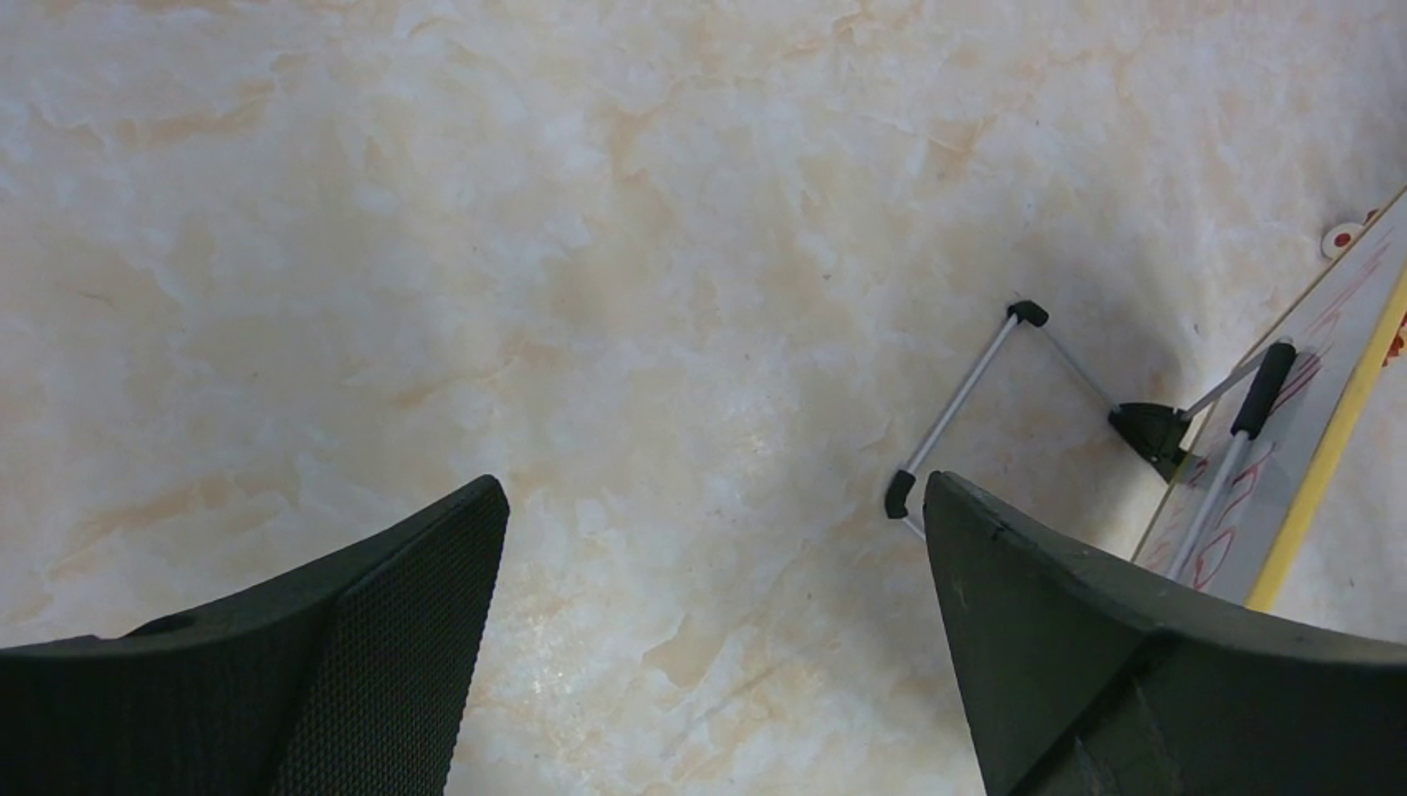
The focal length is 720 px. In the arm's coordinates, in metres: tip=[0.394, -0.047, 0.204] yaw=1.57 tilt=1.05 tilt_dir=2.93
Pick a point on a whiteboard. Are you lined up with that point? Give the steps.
Whiteboard: pixel (1341, 322)
Spot straight below the gripper: (574, 495)
Error right in the picture ≈ 0.268 m
Error up in the picture ≈ 0.066 m
Picture right, in the arm's axes = (cos(yaw), sin(yaw)) = (cos(1.57), sin(1.57)) = (0.001, 1.000)
Picture up, in the arm's axes = (-sin(yaw), cos(yaw)) = (-1.000, 0.001)
Move = error right · picture right + error up · picture up = 0.268 · (0.001, 1.000) + 0.066 · (-1.000, 0.001) = (-0.066, 0.268) m
New position = tip + move = (0.394, -0.047) + (-0.066, 0.268) = (0.328, 0.221) m
Length of the move = √((-0.066)² + 0.268²) = 0.276 m
Lined up (within 0.02 m)? 0.276 ≥ 0.02, so no
